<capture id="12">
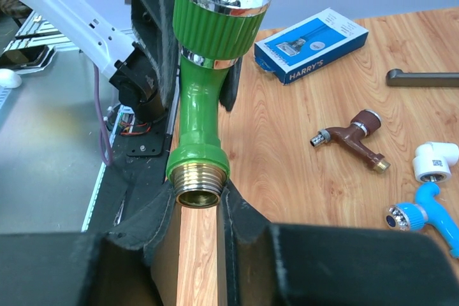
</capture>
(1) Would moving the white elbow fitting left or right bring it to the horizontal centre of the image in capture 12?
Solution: left
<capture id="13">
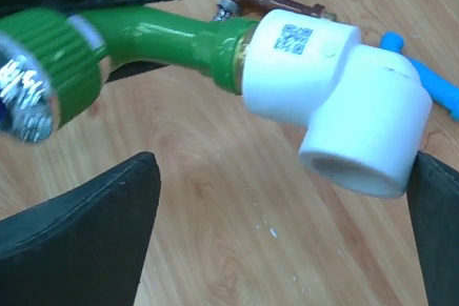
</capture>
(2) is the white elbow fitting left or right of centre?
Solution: right
